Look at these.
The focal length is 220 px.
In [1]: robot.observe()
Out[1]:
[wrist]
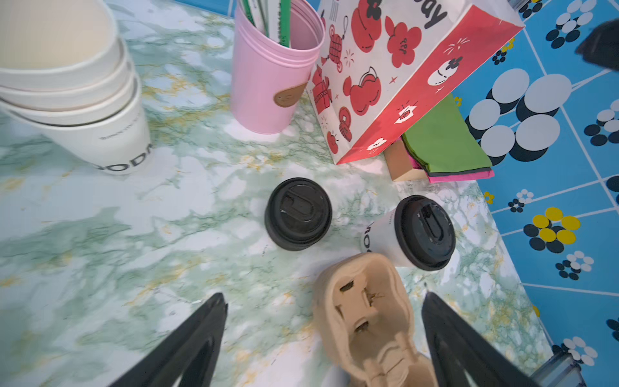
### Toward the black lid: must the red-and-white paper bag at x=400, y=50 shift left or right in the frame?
Left

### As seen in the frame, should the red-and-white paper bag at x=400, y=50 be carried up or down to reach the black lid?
Down

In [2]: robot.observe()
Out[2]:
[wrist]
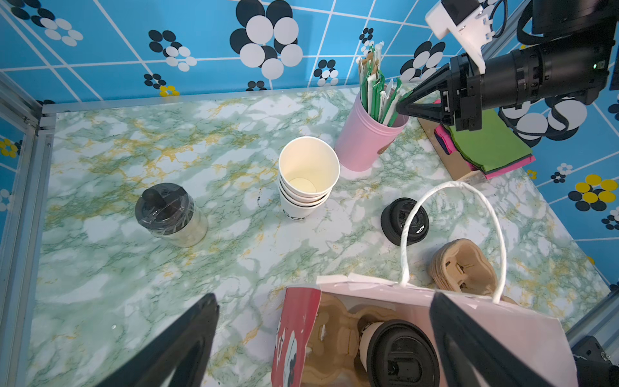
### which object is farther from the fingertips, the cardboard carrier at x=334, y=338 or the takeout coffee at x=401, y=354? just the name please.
The cardboard carrier

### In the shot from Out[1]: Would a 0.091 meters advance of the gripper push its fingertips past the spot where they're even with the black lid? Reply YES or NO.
NO

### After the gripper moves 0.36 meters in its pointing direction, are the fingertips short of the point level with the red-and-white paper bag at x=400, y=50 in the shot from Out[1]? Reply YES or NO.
NO

